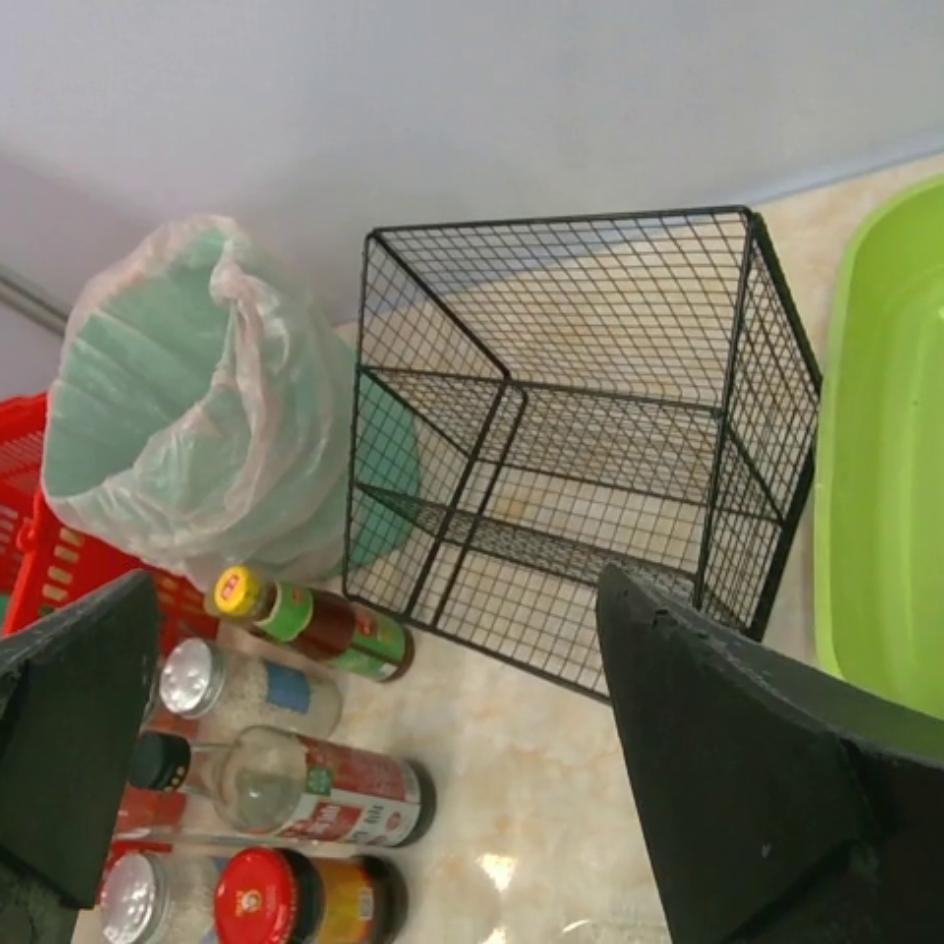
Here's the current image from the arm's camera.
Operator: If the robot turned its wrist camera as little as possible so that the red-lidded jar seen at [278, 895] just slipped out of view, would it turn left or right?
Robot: Right.
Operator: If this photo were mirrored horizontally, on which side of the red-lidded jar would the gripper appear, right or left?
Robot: Left.
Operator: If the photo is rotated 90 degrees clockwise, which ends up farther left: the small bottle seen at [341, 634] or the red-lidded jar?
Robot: The red-lidded jar.
